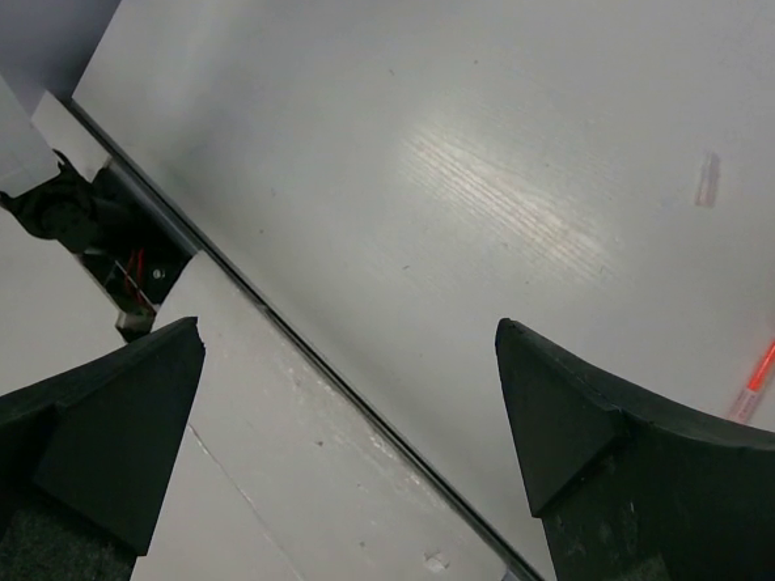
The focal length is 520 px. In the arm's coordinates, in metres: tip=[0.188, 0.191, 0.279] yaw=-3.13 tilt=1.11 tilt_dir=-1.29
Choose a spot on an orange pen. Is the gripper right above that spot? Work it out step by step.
Orange pen: pixel (756, 380)
Spot straight below the gripper: (532, 345)
Error right in the picture: about 0.133 m
Error up in the picture: about -0.023 m
Picture right, in the arm's axes = (cos(yaw), sin(yaw)) = (cos(-3.13), sin(-3.13)) = (-1.000, -0.012)
Picture up, in the arm's axes = (-sin(yaw), cos(yaw)) = (0.012, -1.000)
Move = error right * picture right + error up * picture up = 0.133 * (-1.000, -0.012) + (-0.023) * (0.012, -1.000) = (-0.133, 0.021) m
New position = tip + move = (0.188, 0.191) + (-0.133, 0.021) = (0.055, 0.212) m
Distance to move = sqrt((-0.133)^2 + 0.021^2) = 0.135 m
Lined up (within 0.02 m)? 0.135 >= 0.02, so no
